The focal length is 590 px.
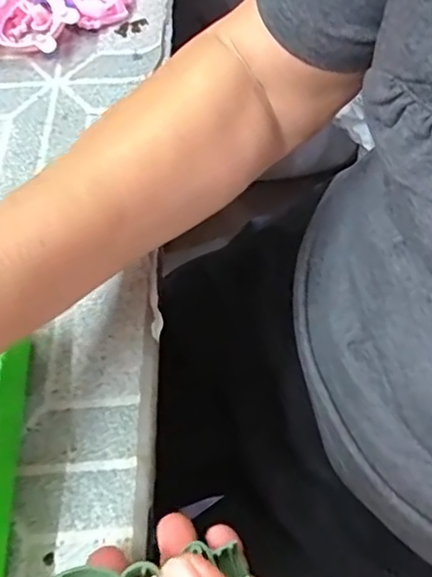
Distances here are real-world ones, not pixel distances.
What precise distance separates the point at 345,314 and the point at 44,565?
0.206 meters

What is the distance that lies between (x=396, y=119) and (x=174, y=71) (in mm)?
133

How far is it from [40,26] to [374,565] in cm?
45.0

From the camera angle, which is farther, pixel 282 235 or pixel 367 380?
pixel 282 235

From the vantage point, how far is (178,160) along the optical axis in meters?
0.292

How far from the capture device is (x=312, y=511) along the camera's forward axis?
0.402m

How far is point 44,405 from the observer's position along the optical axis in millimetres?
319

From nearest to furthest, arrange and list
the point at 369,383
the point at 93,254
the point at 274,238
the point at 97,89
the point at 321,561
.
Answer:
the point at 93,254
the point at 369,383
the point at 321,561
the point at 97,89
the point at 274,238

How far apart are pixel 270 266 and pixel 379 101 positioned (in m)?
0.221

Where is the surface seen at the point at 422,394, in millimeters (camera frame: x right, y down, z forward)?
(106, 54, 299)

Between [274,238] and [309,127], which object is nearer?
[309,127]

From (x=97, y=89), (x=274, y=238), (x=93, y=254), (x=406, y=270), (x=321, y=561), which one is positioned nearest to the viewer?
(x=93, y=254)

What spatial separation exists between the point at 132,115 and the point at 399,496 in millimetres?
261

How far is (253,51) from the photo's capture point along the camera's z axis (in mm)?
308

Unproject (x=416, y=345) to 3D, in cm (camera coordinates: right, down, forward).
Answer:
(10.4, 2.9, 30.0)

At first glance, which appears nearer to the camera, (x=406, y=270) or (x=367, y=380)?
(x=406, y=270)

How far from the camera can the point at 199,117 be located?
0.297 meters

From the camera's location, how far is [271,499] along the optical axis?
0.412 m

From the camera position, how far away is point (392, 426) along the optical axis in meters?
0.334

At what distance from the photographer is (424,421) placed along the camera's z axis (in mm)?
301

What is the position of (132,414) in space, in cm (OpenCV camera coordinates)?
(-4.1, 6.3, 31.3)

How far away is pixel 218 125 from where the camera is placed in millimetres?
306

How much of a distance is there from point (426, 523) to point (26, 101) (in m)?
0.382
